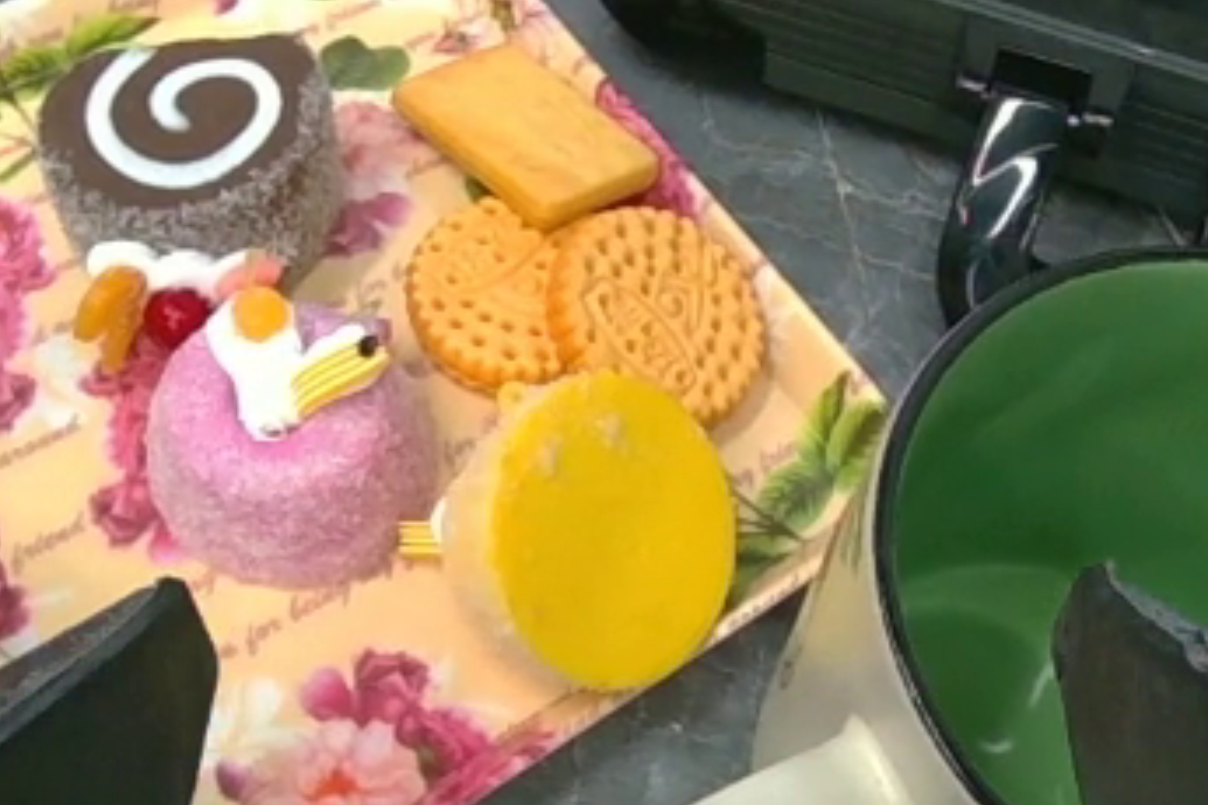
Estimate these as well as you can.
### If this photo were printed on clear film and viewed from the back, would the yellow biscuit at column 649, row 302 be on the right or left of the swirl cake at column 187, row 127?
left

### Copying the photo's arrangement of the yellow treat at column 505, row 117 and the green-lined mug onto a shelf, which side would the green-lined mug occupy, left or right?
right

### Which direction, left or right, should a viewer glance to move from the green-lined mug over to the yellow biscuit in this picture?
left

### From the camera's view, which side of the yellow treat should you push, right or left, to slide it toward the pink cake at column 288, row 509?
right

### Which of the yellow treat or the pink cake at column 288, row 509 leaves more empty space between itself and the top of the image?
the pink cake

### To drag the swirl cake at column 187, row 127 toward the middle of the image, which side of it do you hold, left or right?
right

